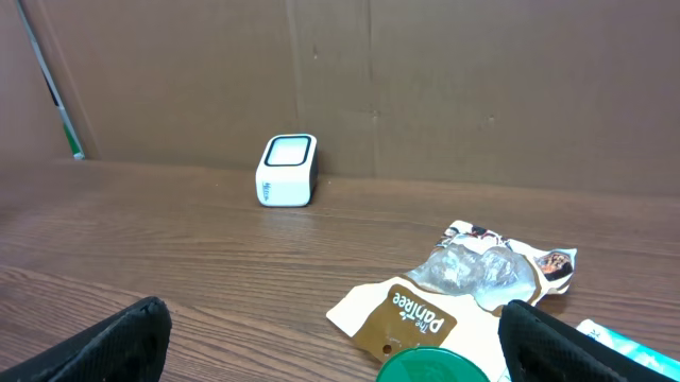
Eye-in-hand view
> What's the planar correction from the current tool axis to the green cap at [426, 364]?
right: 50 millimetres, then down: 97 millimetres
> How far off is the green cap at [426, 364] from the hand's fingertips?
approximately 125 millimetres
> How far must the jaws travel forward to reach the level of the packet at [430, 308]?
approximately 154 millimetres
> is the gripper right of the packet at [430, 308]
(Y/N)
N
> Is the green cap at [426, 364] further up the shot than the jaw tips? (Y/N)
N
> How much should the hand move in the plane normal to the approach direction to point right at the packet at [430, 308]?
right: 79 millimetres, then down: 143 millimetres
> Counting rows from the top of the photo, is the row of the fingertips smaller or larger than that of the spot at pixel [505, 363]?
smaller
